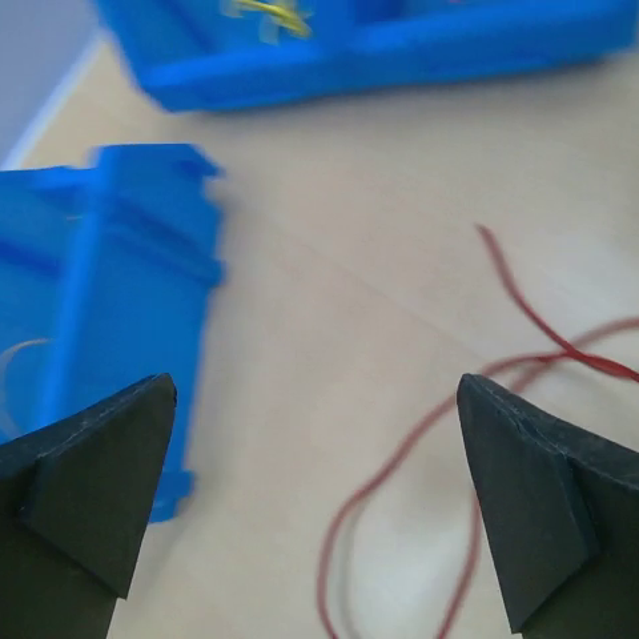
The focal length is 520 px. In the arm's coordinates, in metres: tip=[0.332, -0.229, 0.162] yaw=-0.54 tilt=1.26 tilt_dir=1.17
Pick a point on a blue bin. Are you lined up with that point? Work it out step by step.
Blue bin: pixel (458, 39)
Where the gripper would land if it went straight down: (437, 439)
Error right in the picture ≈ 0.042 m
Error up in the picture ≈ 0.195 m
Picture right, in the arm's axes = (cos(yaw), sin(yaw)) = (cos(-0.54), sin(-0.54)) = (0.858, -0.514)
Picture up, in the arm's axes = (-sin(yaw), cos(yaw)) = (0.514, 0.858)
Move = error right × picture right + error up × picture up = 0.042 × (0.858, -0.514) + 0.195 × (0.514, 0.858) = (0.136, 0.146) m
Target = tip + move = (0.332, -0.229) + (0.136, 0.146) = (0.468, -0.083) m
Length of the move = √(0.136² + 0.146²) = 0.200 m
Lined up (within 0.02 m)? 0.200 ≥ 0.02, so no
